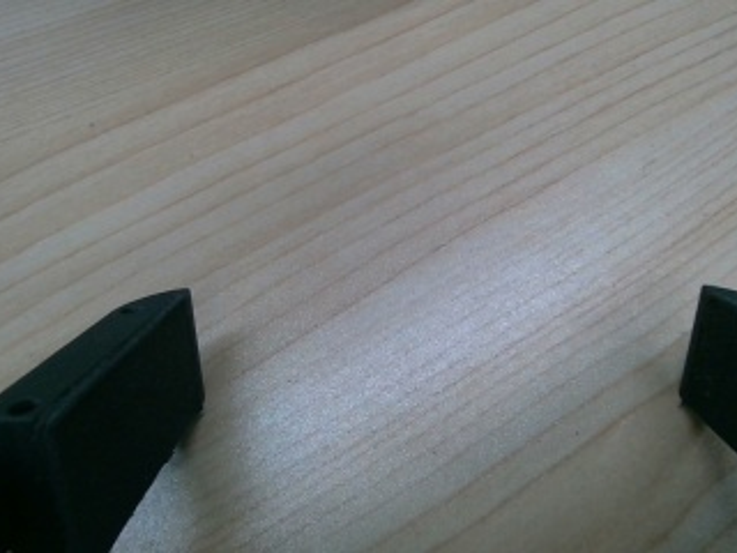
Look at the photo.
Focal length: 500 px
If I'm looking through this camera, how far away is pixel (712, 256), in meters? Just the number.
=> 0.100
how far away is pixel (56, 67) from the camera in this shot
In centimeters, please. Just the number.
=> 13.3
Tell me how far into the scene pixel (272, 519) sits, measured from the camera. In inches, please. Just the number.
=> 3.2
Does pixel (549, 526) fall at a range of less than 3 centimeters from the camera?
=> nope
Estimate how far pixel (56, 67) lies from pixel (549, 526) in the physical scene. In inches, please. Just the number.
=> 6.1
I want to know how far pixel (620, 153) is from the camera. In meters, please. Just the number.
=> 0.114
